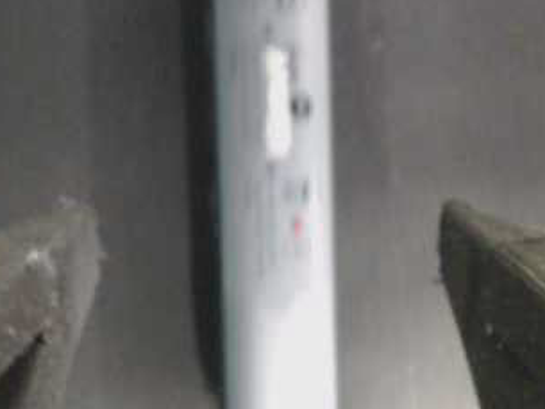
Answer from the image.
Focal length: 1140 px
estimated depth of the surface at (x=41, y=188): 9 inches
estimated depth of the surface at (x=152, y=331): 9 inches
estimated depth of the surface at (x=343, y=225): 10 inches
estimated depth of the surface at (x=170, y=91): 9 inches
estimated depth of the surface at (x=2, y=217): 9 inches
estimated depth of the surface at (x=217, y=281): 9 inches
